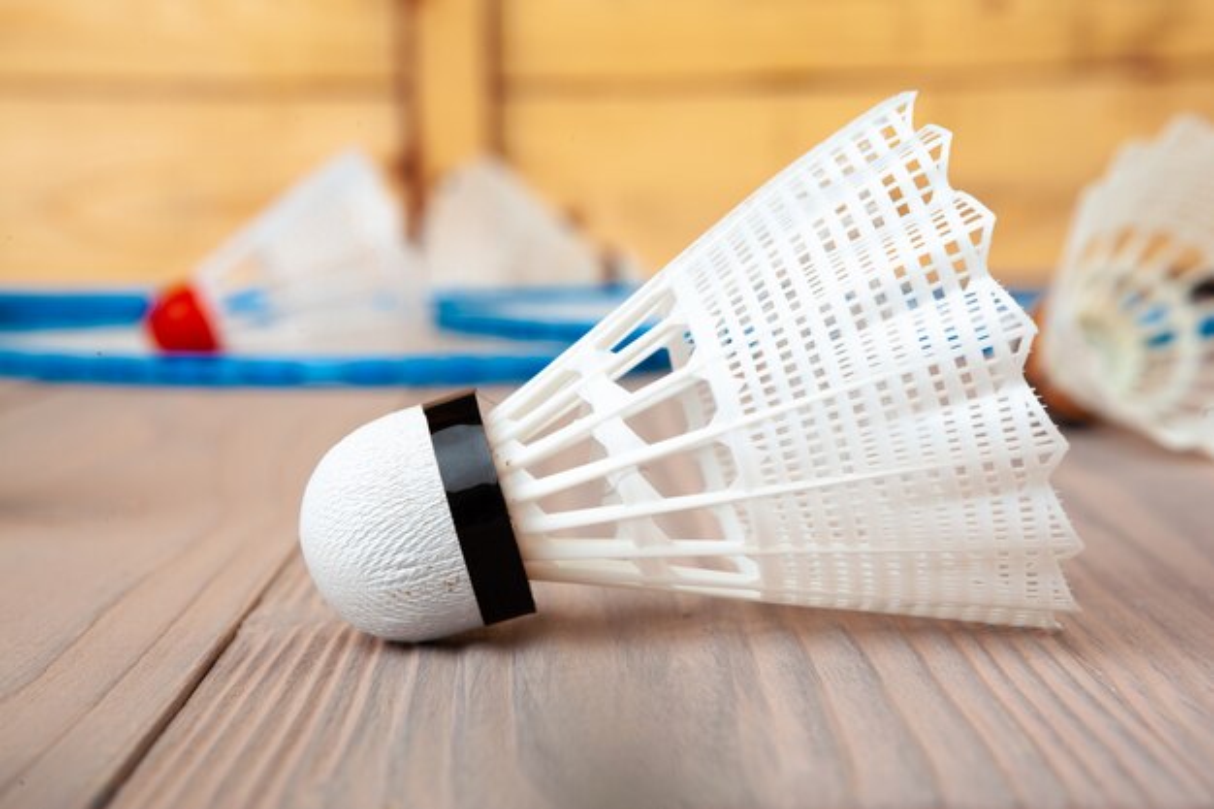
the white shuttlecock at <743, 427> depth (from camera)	25 cm
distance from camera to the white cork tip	25 cm
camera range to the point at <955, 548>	26 cm
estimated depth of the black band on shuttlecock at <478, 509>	25 cm
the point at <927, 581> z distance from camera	26 cm
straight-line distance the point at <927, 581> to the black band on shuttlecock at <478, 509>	6 cm
